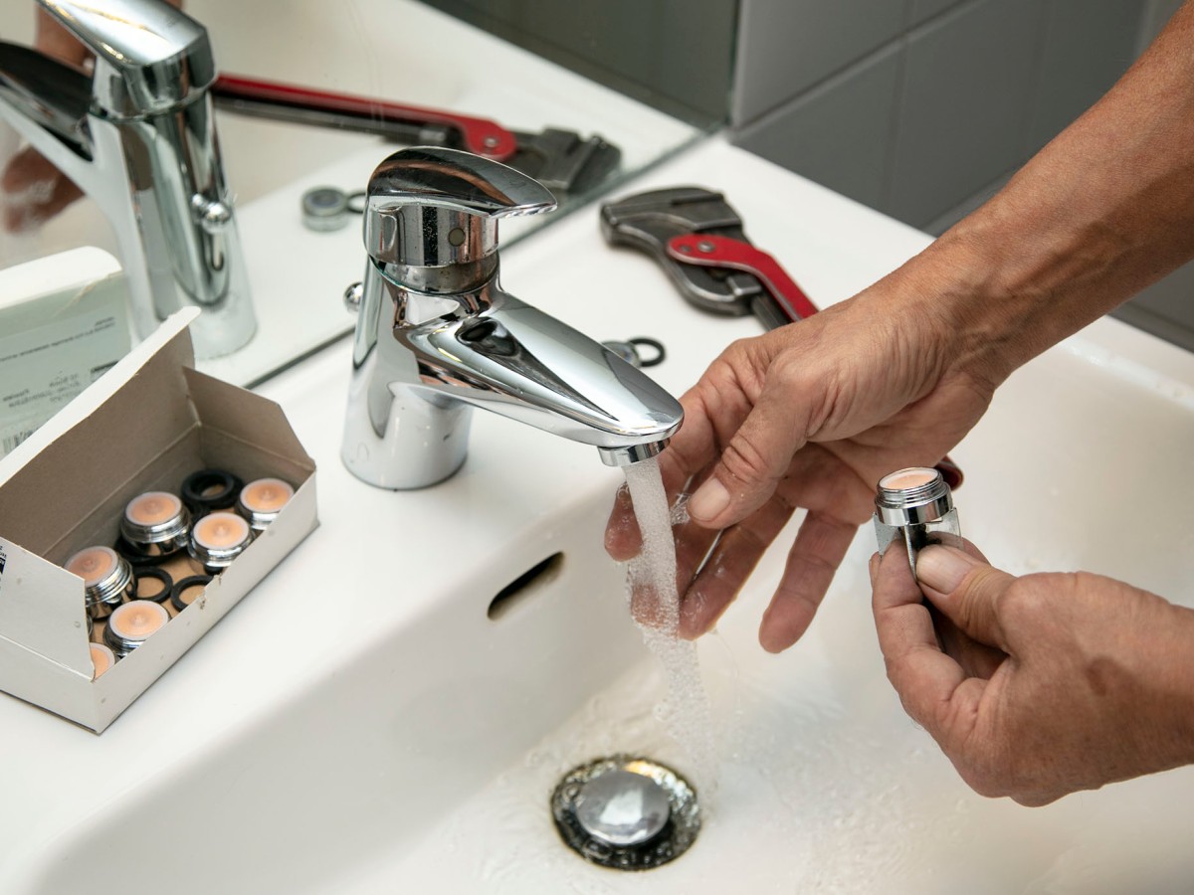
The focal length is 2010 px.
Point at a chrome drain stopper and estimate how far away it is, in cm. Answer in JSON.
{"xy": [626, 812], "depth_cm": 86.5}
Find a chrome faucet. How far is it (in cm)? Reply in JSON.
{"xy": [471, 333], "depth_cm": 75.6}
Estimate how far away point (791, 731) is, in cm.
89.4
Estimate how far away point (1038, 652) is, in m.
0.70
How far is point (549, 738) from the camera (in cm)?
89.1
